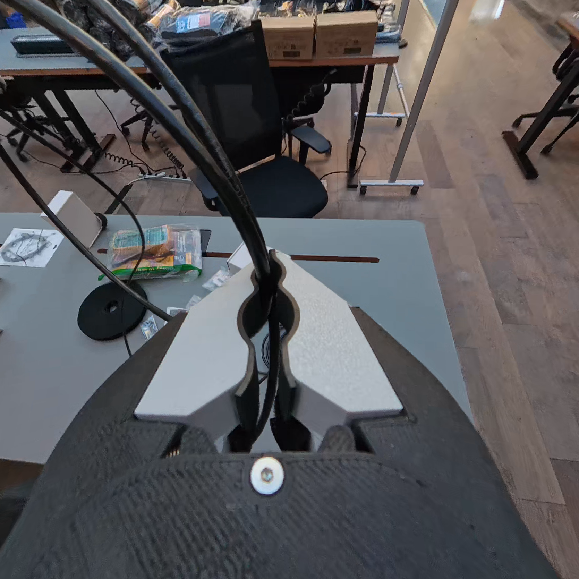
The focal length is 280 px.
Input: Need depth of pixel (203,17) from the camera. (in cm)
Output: 134 cm
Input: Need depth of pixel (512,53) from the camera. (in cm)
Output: 311 cm
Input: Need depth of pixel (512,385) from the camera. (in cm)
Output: 139 cm
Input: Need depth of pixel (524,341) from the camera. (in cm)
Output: 150 cm
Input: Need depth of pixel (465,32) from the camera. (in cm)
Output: 344 cm
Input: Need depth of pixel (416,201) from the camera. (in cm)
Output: 202 cm
